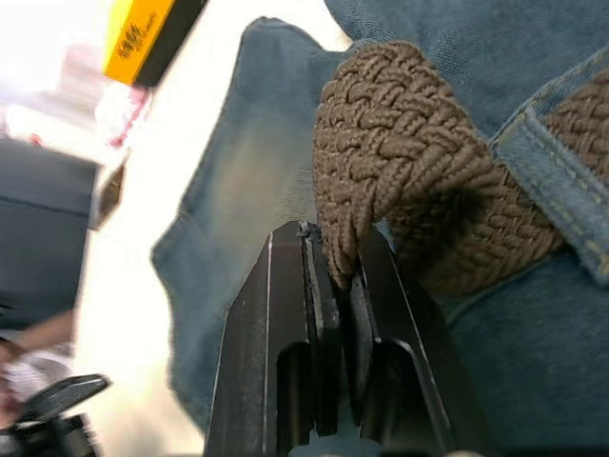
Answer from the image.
[request] For this image, is the camera closer to pixel (423, 226) or not, when compared with pixel (225, 276)? Return a boolean.
[reply] true
[request] Please estimate how far pixel (380, 28) lies from pixel (570, 120). Answer in a sentence.
[reply] The distance separating pixel (380, 28) and pixel (570, 120) is roughly 122 mm.
[request] Does pixel (570, 120) lie beyond 200 mm of the camera? Return a boolean.
[reply] false
[request] Kindly provide the distance between pixel (423, 226) and pixel (551, 407). Answer in a sentence.
[reply] Going straight from pixel (423, 226) to pixel (551, 407) covers 61 mm.
[request] Estimate the distance that separates pixel (225, 276) and pixel (548, 130). Answer in a sentence.
[reply] From pixel (225, 276) to pixel (548, 130) it is 228 mm.
[request] camera to pixel (551, 407) distance pls
Answer in a sentence.
[reply] By my estimate, pixel (551, 407) is 98 mm from the camera.
[request] which one is more distant pixel (380, 28) or pixel (319, 256)
Answer in a sentence.
[reply] Measured from the camera, the farther of pixel (380, 28) and pixel (319, 256) is pixel (380, 28).
[request] Camera-to-pixel (548, 130) range? Answer in a sentence.
[reply] Seen from the camera, pixel (548, 130) lies at a depth of 102 mm.
